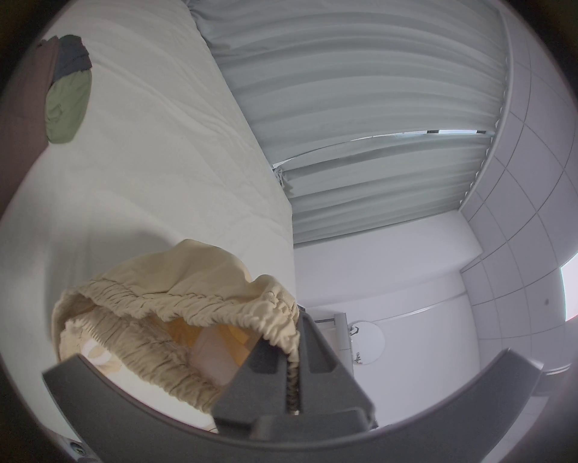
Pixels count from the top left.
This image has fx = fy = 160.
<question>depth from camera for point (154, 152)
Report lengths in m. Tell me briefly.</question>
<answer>About 0.28 meters.</answer>
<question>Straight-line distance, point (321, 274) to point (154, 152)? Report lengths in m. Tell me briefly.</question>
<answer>Straight line: 2.20 meters.</answer>
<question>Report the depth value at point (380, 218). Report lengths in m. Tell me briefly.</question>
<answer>Roughly 1.84 meters from the viewpoint.</answer>
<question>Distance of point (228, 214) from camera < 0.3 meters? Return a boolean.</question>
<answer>false</answer>
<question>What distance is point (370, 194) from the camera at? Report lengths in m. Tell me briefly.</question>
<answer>1.54 meters.</answer>
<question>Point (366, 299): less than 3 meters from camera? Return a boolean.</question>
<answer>true</answer>
